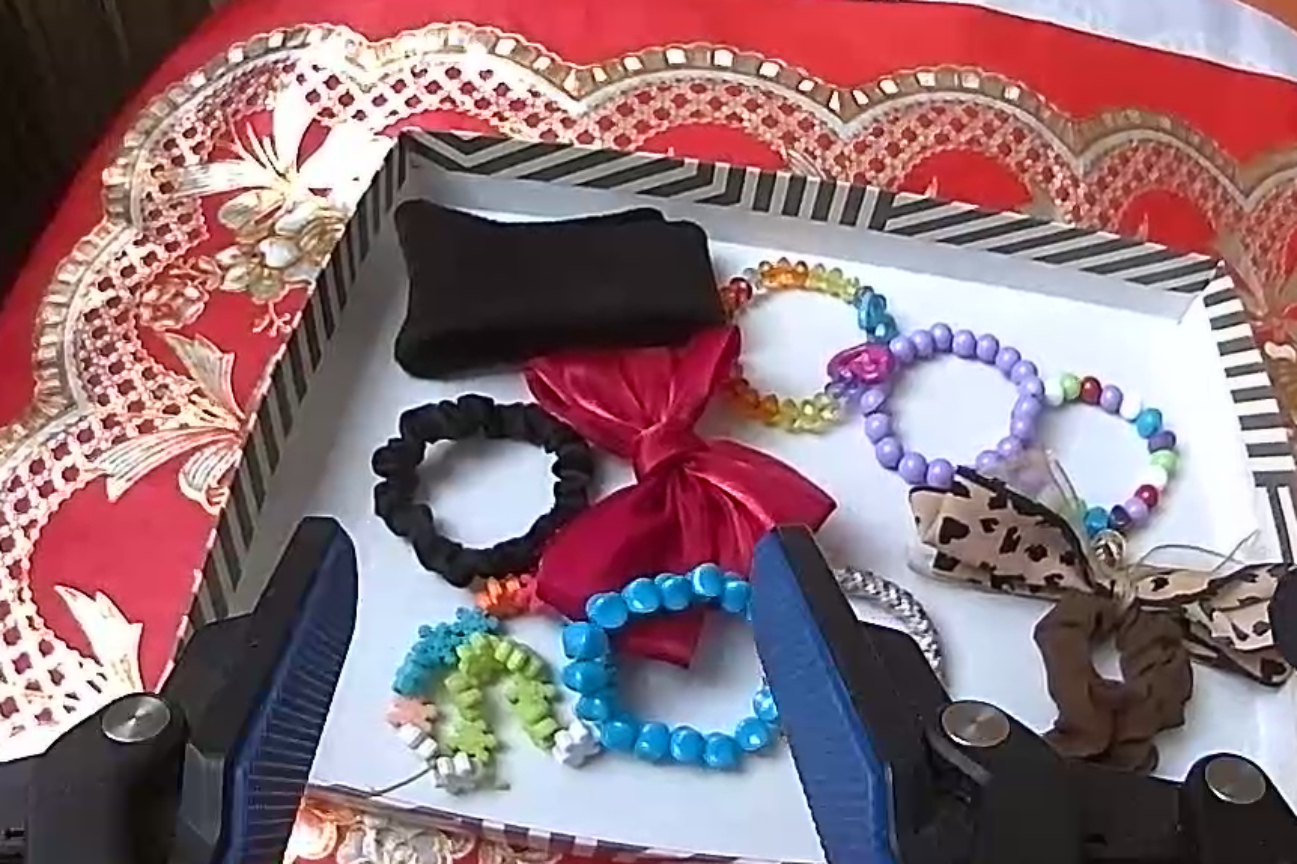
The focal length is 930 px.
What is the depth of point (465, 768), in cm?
21.2
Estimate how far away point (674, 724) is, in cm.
22.9
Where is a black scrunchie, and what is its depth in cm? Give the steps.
Pixel: (473, 417)
Edge pixels: (415, 553), (539, 407)
Size in pixels = √((539 − 415)² + (553 − 407)²) = 192 px
Actual size ≈ 5.8 cm
Distance from the camera = focal length × actual size / size in pixels = 930 × 5.8 / 192 = 28.1 cm
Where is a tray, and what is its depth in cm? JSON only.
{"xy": [1159, 315], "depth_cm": 31.8}
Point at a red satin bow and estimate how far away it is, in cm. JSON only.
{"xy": [698, 498], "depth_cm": 25.1}
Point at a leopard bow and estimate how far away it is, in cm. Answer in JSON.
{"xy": [983, 533], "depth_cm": 23.0}
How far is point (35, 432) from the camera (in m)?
0.288
